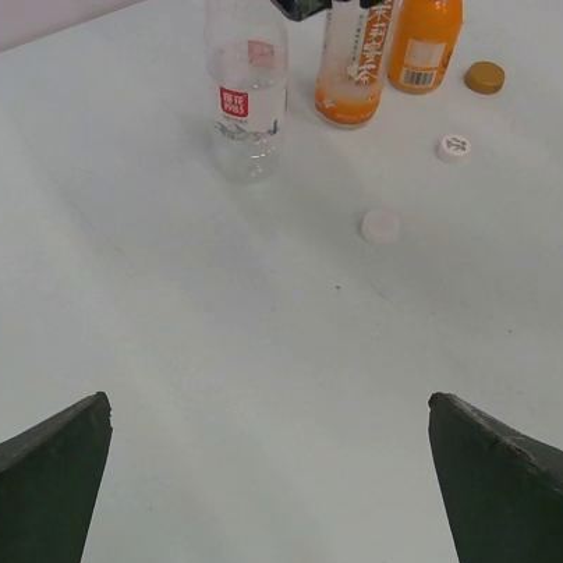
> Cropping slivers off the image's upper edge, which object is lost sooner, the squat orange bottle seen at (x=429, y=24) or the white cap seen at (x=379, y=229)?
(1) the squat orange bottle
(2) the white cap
(1)
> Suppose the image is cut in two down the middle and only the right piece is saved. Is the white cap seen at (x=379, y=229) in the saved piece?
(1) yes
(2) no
(1)
